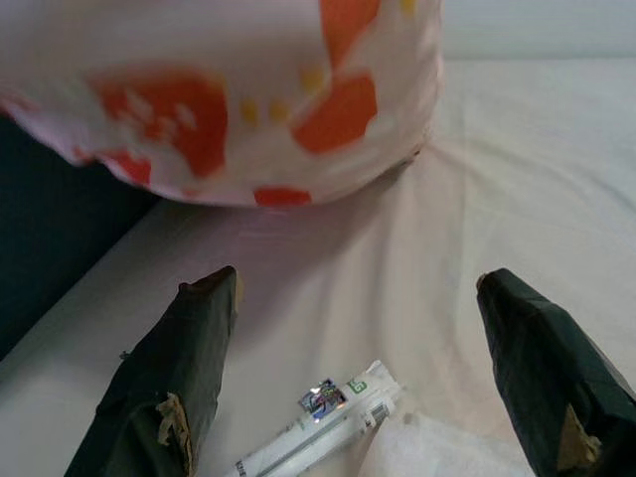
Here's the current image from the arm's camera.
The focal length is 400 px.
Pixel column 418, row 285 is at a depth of 11.4 in.
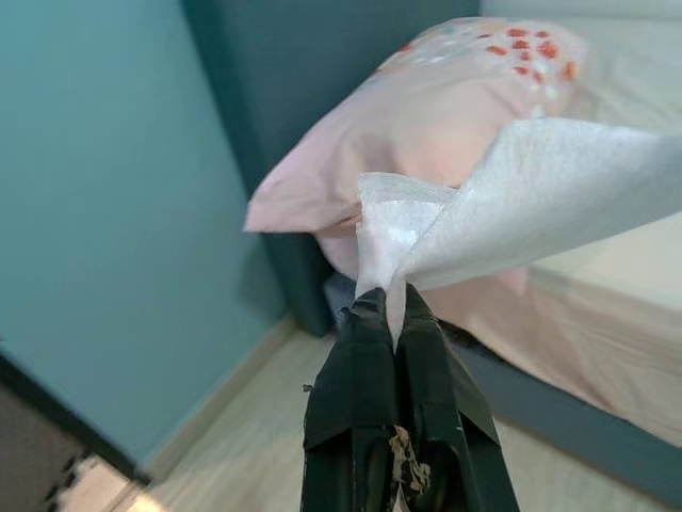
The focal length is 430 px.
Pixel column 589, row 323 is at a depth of 19.7 in.
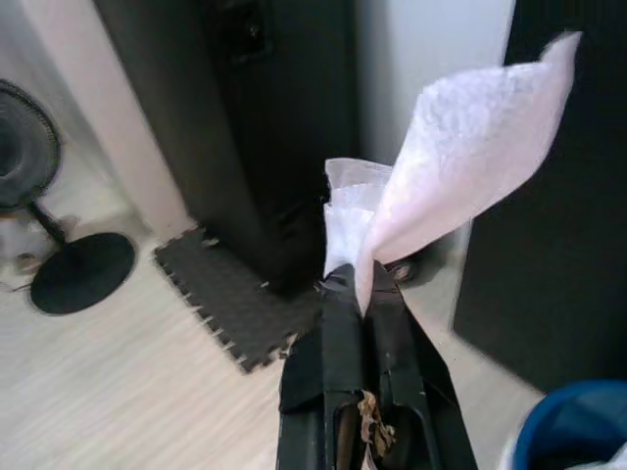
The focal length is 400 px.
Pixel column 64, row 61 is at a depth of 33.5 in.
